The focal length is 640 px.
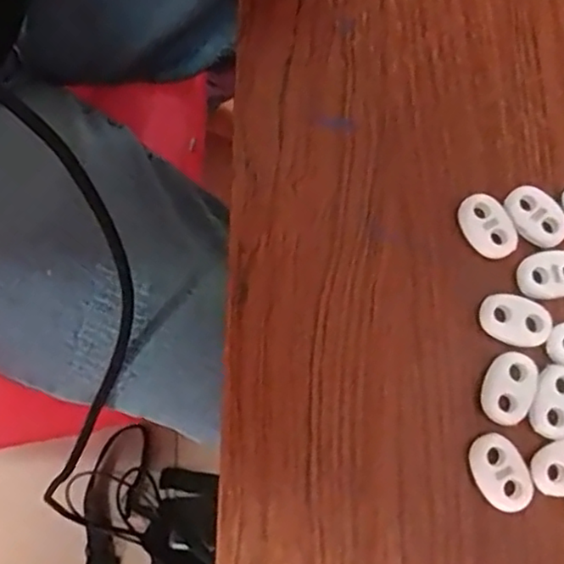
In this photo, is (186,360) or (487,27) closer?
(487,27)

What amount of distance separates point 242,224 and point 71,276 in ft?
0.485

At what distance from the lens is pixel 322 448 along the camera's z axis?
0.204 metres

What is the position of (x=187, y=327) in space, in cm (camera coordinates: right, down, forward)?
(-4.6, 2.2, 31.5)

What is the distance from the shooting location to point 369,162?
221mm

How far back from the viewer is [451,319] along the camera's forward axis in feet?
0.689

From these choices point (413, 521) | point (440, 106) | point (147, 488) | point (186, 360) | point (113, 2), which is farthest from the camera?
point (147, 488)

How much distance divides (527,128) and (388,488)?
0.432 feet

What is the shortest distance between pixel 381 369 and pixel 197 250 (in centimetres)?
16.0

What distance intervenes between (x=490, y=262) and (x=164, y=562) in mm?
532

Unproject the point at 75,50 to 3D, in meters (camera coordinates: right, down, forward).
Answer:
(-0.136, -0.153, 0.411)

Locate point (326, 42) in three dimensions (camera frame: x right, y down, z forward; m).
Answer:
(0.017, -0.088, 0.229)

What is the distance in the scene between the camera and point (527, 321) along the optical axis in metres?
0.206

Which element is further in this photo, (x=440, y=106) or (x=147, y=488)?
(x=147, y=488)

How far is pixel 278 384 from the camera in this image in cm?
20.7

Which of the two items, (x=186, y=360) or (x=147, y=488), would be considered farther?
(x=147, y=488)

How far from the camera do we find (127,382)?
1.086 ft

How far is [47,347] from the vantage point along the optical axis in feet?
1.082

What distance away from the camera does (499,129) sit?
0.221 metres

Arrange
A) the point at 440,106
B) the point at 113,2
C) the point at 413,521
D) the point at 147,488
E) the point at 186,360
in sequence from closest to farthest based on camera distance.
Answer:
the point at 413,521 → the point at 440,106 → the point at 186,360 → the point at 113,2 → the point at 147,488

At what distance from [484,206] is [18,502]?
2.125 feet

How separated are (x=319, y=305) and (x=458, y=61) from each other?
0.103 metres

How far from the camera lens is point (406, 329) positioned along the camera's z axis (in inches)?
8.28
